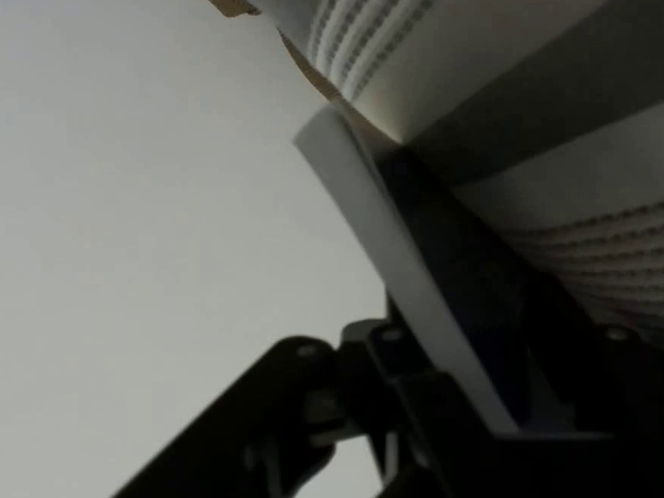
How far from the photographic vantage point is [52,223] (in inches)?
20.64

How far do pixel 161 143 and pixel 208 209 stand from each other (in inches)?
2.98

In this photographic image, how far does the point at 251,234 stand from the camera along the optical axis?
0.570 meters

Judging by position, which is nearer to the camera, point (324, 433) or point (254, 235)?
point (324, 433)

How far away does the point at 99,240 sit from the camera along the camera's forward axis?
0.537m

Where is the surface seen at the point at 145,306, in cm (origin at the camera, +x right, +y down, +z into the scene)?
(-18.1, 5.6, 55.7)

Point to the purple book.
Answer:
(418, 288)

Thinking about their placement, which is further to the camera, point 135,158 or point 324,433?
point 135,158

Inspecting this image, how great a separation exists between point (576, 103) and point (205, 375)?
52.6 centimetres

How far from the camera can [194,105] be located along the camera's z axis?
53.9cm

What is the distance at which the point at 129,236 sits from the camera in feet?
1.781

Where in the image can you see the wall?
(61, 234)

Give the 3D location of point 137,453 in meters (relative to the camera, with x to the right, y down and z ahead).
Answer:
(-0.194, 0.205, 0.572)

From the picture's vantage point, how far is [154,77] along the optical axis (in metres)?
0.526

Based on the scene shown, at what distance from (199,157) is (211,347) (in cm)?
19.2

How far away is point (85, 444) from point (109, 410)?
0.039 meters

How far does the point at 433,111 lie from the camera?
0.141 meters

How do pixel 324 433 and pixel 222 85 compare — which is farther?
pixel 222 85

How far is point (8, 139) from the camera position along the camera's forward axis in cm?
50.4
